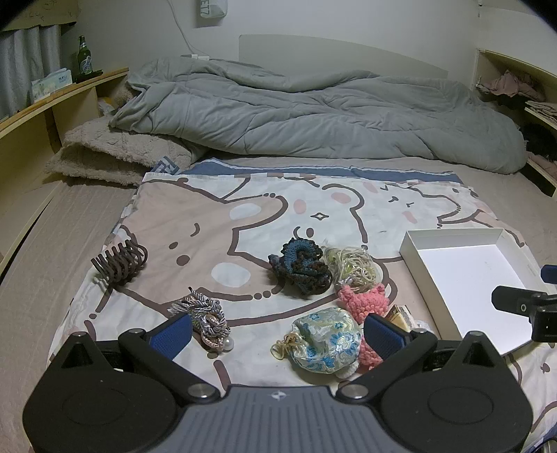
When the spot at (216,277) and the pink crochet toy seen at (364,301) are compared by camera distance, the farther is the spot at (216,277).
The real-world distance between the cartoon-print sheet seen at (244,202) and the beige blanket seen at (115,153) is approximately 41 cm.
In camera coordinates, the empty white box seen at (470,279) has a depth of 41 cm.
